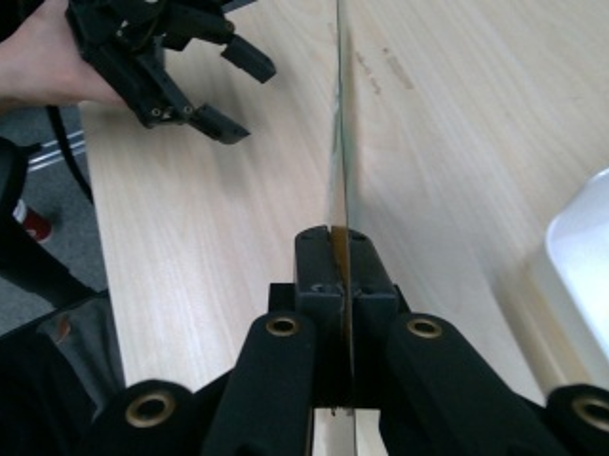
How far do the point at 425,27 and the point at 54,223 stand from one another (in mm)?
1115

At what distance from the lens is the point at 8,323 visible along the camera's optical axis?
0.999 meters

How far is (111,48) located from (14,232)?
287 mm

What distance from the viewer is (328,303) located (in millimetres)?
79

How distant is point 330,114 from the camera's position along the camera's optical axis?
354 mm

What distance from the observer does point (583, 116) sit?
1.064 ft

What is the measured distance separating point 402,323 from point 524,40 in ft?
1.227

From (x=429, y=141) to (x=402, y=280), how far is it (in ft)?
0.380

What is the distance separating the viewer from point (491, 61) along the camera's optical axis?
35.2cm

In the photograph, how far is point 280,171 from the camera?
0.341 m

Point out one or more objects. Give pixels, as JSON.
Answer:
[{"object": "bag", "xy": [339, 133]}]

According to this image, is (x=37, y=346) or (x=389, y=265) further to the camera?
(x=37, y=346)

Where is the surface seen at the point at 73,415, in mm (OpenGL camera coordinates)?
(-204, -166, -354)

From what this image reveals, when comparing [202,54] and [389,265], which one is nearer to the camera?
[389,265]

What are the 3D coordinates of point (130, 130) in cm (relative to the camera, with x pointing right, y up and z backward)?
(-16.2, 9.1, -37.7)

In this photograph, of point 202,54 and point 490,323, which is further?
point 202,54

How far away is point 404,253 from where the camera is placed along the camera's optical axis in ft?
0.993

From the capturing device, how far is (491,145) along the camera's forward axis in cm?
32.5
